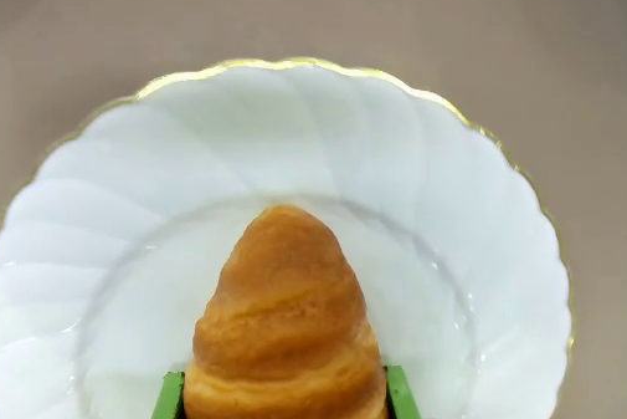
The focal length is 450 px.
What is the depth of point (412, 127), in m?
0.119
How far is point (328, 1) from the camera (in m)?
0.121
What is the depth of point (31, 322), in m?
0.138
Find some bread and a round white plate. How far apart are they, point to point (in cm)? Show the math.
Bread: pixel (287, 386), depth ≈ 11.6 cm
Round white plate: pixel (116, 236), depth ≈ 13.0 cm
Gap in the image plane ≈ 6.5 cm
Depth gap = 13.0 - 11.6 = 1.4 cm
Distance = √(gap in the image plane² + depth gap²) = √(6.5² + 1.4²) = 6.6 cm
